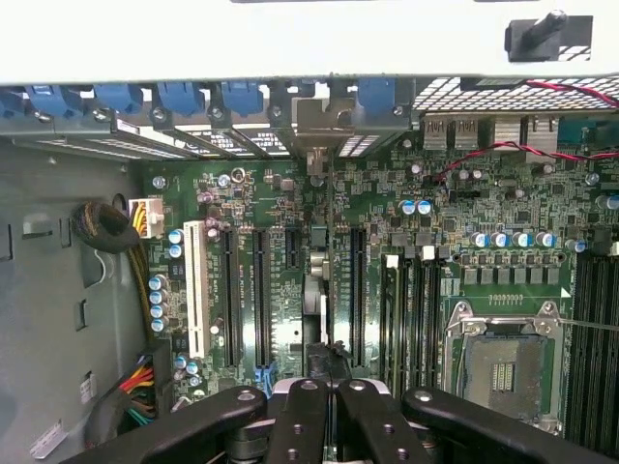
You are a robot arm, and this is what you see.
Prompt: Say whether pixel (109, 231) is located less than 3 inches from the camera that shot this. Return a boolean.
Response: false

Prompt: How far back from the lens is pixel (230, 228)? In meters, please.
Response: about 0.241 meters

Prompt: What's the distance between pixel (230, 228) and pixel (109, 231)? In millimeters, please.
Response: about 71 millimeters

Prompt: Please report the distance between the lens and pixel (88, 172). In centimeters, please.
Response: about 19.5 centimeters

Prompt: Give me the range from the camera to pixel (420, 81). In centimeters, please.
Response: about 13.5 centimeters

